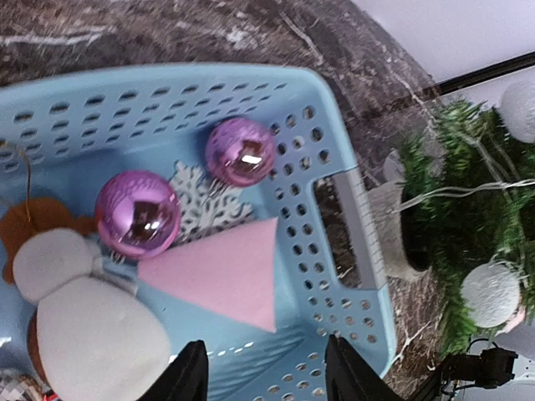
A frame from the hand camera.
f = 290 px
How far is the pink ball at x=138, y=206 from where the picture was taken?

13.0 cm

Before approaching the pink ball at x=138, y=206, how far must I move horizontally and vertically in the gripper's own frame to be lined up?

6.2 cm to the left and 3.2 cm up

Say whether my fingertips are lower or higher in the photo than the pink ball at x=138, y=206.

lower

